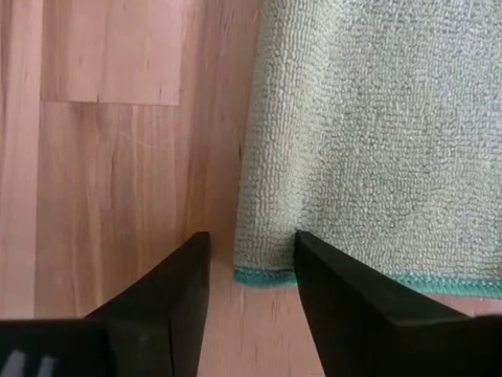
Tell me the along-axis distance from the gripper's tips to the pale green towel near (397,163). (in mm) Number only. 16
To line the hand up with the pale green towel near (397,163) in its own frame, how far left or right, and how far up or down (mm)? right 49, up 23
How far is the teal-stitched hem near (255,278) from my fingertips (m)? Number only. 0.009
